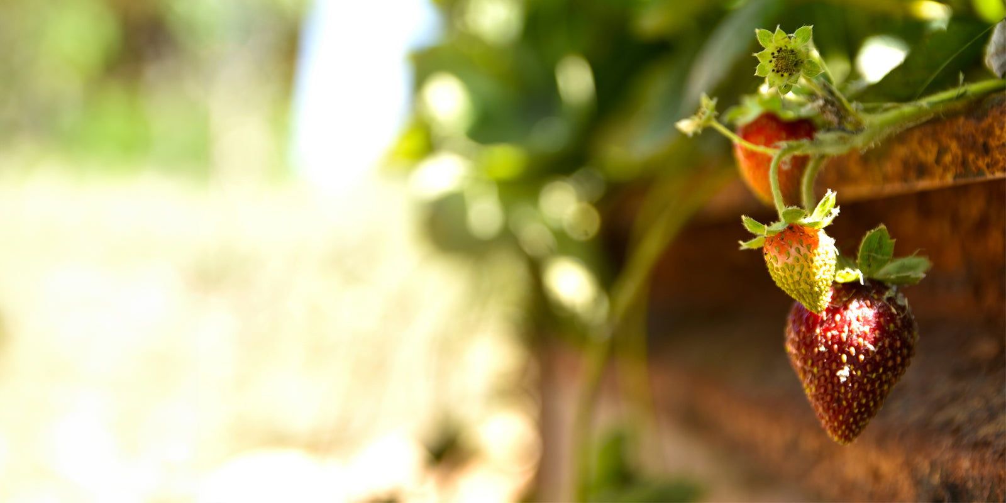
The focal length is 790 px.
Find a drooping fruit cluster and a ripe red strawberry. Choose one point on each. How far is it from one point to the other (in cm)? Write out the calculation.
Drooping fruit cluster: pixel (800, 253), depth: about 15.1 cm
Ripe red strawberry: pixel (852, 352), depth: about 16.1 cm
Difference across the image: about 2.5 cm
Depth difference = 16.1 - 15.1 = 1.0 cm
Straight-line distance = sqrt(difference across the image^2 + depth difference^2) = sqrt(2.5^2 + 1.0^2) = 2.7 cm
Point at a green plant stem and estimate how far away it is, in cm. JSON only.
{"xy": [776, 177], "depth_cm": 15.7}
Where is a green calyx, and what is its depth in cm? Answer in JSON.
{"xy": [881, 261], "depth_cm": 16.4}
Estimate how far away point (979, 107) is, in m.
0.173
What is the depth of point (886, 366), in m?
0.162
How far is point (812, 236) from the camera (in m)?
0.153
